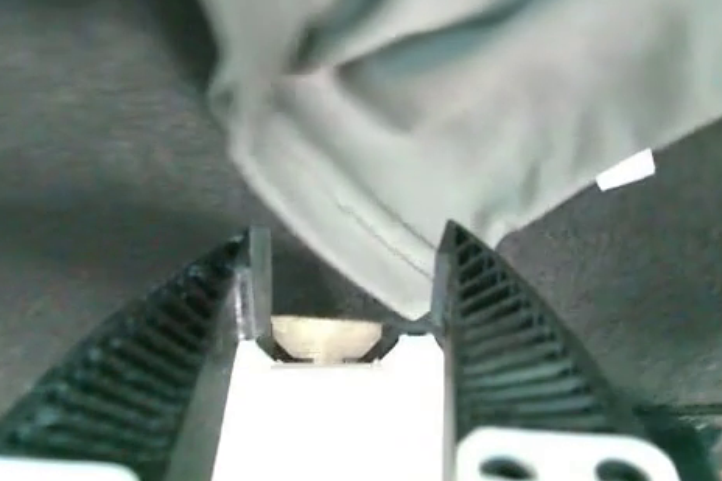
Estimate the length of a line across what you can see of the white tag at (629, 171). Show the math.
Real span ≈ 1.4 cm
Opposite edges: (598, 187), (652, 160)
Span in pixels = sqrt((652 - 598)^2 + (187 - 160)^2) = 60 px
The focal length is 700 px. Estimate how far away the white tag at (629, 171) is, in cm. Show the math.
Distance = focal length * real span / span in pixels = 700 * 1.4 / 60 = 16.3 cm
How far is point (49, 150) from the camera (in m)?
0.17
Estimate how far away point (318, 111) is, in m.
0.16
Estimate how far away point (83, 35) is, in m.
0.16
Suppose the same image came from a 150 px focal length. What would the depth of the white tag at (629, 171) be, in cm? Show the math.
Distance = focal length * real span / span in pixels = 150 * 1.4 / 60 = 3.5 cm
